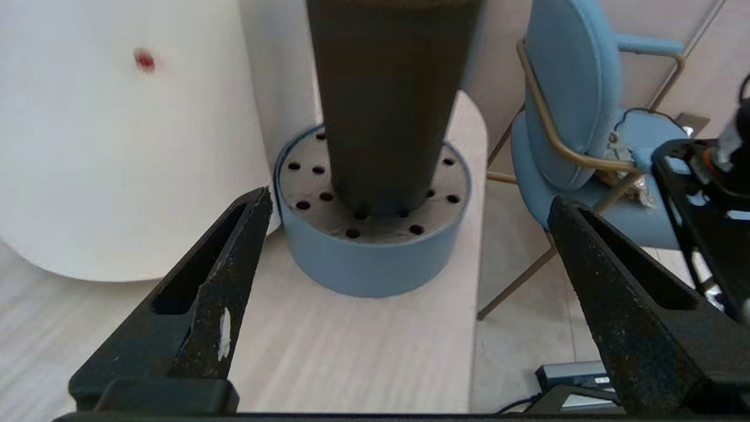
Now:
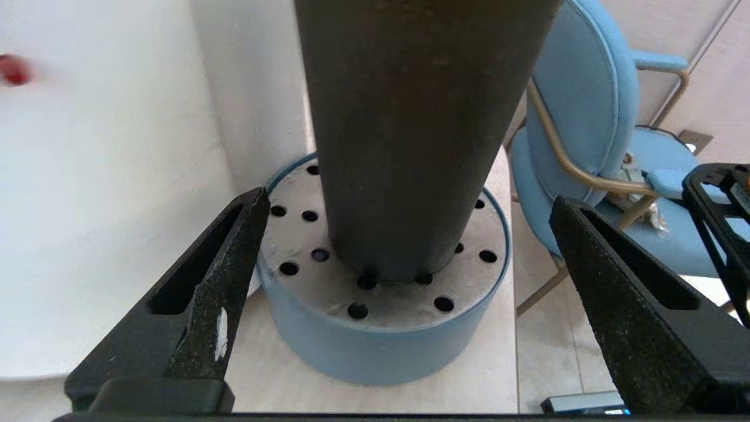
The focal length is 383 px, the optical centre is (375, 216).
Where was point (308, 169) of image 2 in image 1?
[317, 135]
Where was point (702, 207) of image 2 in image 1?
[667, 182]
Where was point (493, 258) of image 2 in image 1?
[457, 199]
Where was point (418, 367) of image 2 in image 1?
[400, 281]
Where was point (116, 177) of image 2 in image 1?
[189, 130]
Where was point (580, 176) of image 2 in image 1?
[569, 155]
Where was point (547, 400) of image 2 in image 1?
[541, 368]
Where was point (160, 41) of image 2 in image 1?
[221, 39]
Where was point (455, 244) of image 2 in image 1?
[426, 190]
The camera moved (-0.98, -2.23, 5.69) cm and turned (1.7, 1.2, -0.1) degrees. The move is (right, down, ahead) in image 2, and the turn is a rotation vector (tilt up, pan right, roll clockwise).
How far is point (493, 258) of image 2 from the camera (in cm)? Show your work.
Match in image 1: (457, 199)
Lens distortion: small
Without the rotation = (457, 199) rotated by (-1.7, -1.2, 0.1) degrees = (449, 211)
Disparity in y = 211 − 258 = -47 px
Pixels from centre = 211 − 216 = -5 px
Depth = (focal length × move down − pixels from centre × move ahead) / disparity = (383 × (-2.23) − (-5) × 5.69) / (-47) = (-854.09 − (-28.45)) / (-47) = -825.64 / (-47) = 17.6 cm
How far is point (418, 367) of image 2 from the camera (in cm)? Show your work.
Match in image 1: (400, 281)
Lens distortion: small
Without the rotation = (400, 281) rotated by (-1.7, -1.2, 0.1) degrees = (392, 293)
Disparity in y = 293 − 367 = -74 px
Pixels from centre = 293 − 216 = 77 px
Depth = (focal length × move down − pixels from centre × move ahead) / disparity = (383 × (-2.23) − 77 × 5.69) / (-74) = (-854.09 − 438.13) / (-74) = -1292.22 / (-74) = 17.5 cm
